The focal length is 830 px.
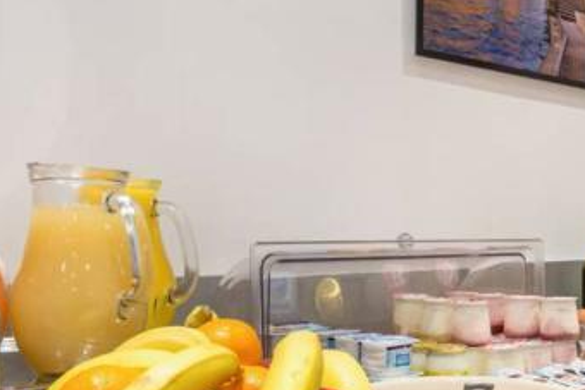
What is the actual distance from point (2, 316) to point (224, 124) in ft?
1.53

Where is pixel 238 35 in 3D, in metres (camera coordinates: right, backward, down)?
(-0.08, -1.32, -0.25)

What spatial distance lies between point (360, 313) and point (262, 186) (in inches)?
10.1

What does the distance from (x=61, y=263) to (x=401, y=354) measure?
439 millimetres

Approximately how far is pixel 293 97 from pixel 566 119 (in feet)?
2.40

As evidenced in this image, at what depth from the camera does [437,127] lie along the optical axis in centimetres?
156

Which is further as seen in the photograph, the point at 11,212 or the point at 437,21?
the point at 437,21

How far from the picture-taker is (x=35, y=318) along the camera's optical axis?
93 cm

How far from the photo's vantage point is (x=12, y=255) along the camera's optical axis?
1.13 meters

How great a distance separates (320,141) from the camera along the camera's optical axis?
55.3 inches

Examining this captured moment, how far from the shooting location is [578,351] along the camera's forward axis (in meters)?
1.21

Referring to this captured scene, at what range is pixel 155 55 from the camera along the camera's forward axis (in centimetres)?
125

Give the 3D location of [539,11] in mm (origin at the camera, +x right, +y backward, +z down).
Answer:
(518, -1694, -389)

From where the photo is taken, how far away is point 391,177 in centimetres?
149

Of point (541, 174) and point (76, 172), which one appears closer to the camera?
point (76, 172)

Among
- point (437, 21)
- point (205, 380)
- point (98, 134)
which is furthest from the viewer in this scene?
point (437, 21)

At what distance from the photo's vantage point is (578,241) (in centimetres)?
179

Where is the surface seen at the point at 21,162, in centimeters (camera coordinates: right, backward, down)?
(-34, -114, -4)

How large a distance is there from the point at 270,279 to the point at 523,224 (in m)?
0.68

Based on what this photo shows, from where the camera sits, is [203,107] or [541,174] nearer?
[203,107]

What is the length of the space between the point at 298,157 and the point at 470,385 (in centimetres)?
64

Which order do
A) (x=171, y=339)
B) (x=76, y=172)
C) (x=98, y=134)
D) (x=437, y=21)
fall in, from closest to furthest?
(x=171, y=339) → (x=76, y=172) → (x=98, y=134) → (x=437, y=21)

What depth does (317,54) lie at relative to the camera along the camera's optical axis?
4.61 ft
